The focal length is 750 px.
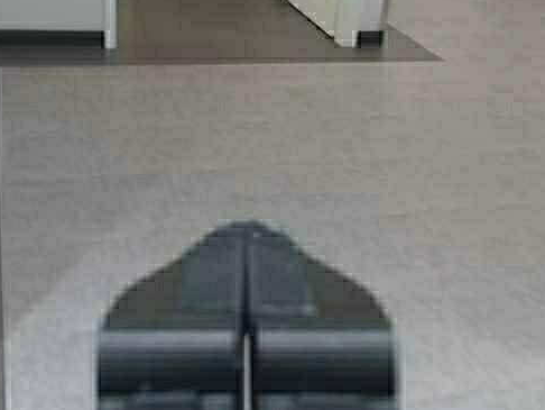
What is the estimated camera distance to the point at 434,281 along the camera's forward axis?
7.483 ft

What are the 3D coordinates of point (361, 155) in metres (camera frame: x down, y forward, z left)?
(-0.200, 3.016, -0.360)

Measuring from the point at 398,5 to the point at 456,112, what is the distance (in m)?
1.990

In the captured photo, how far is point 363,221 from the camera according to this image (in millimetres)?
2557

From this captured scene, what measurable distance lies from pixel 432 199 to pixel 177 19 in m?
2.304

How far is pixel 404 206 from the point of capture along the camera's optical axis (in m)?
2.684

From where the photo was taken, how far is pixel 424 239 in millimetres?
2494

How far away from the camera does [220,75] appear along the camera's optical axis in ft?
12.018

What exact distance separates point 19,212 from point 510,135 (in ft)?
7.109

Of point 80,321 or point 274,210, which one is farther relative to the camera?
point 274,210

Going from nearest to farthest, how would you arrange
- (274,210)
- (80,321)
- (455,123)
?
1. (80,321)
2. (274,210)
3. (455,123)

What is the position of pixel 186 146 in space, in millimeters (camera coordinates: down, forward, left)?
(-231, 2920, 339)

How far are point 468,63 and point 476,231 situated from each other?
197.0cm

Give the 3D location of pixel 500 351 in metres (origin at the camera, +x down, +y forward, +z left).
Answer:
(0.396, 2.019, -0.618)

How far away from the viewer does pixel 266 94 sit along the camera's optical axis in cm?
350.1

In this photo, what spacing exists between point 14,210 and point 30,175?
0.249 m

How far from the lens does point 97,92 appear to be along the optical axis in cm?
331.6

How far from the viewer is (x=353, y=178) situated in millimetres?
2838

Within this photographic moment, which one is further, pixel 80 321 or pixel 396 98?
pixel 396 98

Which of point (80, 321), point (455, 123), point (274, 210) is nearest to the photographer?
point (80, 321)

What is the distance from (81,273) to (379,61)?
2.506m

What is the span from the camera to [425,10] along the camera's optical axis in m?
5.261

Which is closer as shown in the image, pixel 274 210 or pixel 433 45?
pixel 274 210
